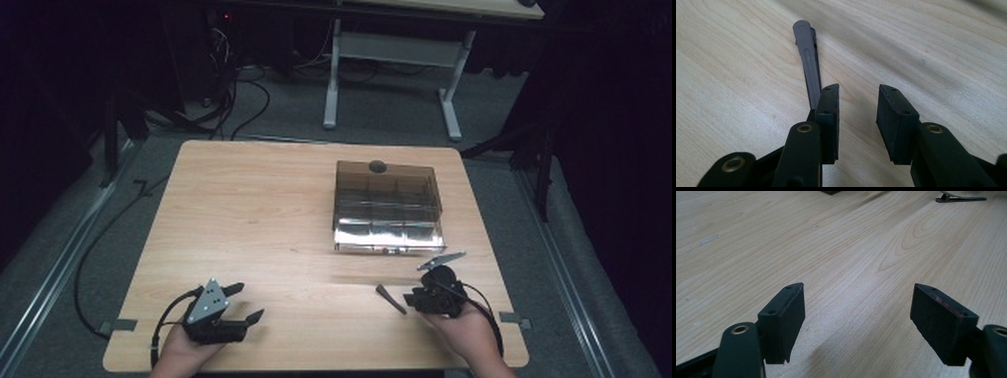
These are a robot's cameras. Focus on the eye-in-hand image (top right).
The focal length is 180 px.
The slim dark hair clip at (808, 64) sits 4.9 in from the camera.
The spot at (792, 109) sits 5.0 in from the camera.
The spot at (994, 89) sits 4.4 in from the camera.
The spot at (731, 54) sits 5.5 in from the camera.
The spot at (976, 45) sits 4.7 in from the camera.
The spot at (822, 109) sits 3.0 in from the camera.
